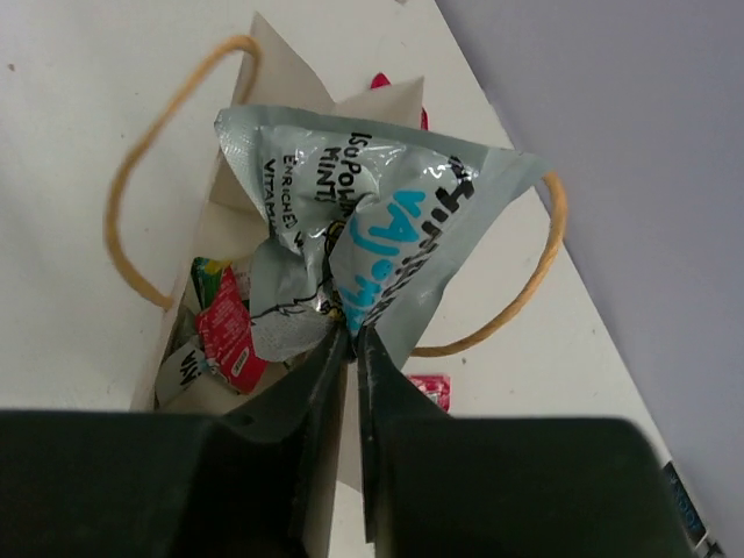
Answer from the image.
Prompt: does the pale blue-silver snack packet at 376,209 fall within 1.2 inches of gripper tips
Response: No

